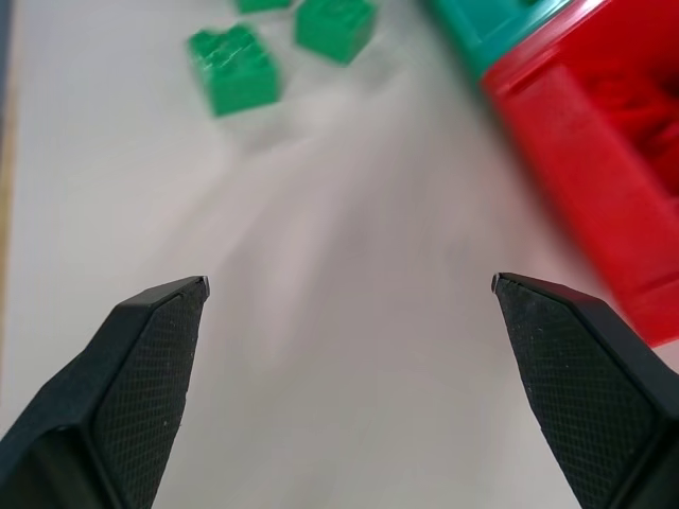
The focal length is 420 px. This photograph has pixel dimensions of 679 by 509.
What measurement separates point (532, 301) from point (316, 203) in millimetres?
106

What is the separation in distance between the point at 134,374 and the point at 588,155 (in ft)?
0.53

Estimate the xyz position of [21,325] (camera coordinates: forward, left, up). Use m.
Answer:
(0.135, 0.102, -0.023)

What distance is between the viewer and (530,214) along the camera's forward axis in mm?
178

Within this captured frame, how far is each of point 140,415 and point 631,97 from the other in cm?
21.6

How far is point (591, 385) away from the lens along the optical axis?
0.07 m

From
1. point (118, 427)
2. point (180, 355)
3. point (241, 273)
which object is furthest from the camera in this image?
point (241, 273)

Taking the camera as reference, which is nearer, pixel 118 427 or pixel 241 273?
pixel 118 427

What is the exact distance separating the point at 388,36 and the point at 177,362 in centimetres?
21.8

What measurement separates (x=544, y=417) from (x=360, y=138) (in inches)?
5.78

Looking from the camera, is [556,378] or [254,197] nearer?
[556,378]

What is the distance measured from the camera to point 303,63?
0.22 metres

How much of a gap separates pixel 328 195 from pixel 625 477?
0.14m

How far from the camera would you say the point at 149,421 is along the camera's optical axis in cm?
6.9

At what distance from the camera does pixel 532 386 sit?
8.6 cm

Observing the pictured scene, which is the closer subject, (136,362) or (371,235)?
(136,362)

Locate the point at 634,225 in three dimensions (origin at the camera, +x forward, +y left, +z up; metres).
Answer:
(0.140, -0.101, 0.009)

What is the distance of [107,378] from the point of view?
0.06 metres

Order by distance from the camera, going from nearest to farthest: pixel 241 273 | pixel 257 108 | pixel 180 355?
1. pixel 180 355
2. pixel 241 273
3. pixel 257 108

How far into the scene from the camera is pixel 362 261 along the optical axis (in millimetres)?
164

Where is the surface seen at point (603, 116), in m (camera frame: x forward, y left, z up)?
(0.149, -0.097, 0.049)

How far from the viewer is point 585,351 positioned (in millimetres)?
70

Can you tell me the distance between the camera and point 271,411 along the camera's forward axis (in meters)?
0.12
